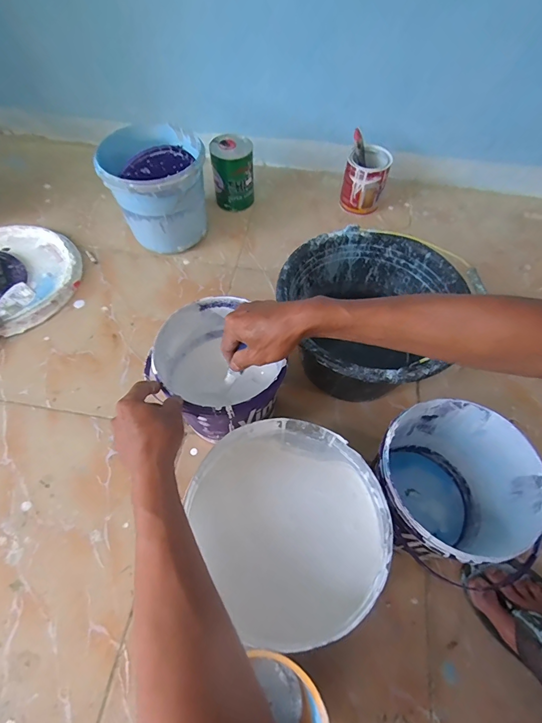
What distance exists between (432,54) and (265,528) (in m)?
0.904

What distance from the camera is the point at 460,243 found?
0.869m

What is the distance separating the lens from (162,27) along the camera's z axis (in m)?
0.854

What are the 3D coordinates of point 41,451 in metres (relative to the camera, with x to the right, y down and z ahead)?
(-0.387, 0.151, 0.622)

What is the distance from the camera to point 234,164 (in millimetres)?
842

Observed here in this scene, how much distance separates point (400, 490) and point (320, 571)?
0.668 feet

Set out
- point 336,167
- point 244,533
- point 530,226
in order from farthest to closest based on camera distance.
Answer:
point 336,167, point 530,226, point 244,533

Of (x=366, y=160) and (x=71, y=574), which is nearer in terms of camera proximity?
(x=71, y=574)

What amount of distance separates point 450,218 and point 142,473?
3.003 feet

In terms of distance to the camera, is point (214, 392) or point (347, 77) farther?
point (347, 77)

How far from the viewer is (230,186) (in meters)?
0.885

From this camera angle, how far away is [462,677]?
475 millimetres

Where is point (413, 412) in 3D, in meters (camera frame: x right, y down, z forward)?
(0.189, 0.067, 0.489)

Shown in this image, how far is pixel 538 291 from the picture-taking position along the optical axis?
31.60 inches

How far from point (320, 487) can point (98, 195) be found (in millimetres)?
895

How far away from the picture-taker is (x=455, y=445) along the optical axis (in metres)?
0.559

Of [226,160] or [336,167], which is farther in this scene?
[336,167]

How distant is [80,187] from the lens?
95.8 centimetres

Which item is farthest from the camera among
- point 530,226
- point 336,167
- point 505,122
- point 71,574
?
point 336,167

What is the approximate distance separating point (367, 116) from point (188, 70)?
1.532ft

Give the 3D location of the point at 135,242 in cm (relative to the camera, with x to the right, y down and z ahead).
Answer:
(-32.0, -28.0, 87.0)

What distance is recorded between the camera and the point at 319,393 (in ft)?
2.254

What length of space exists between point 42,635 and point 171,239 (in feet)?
2.339
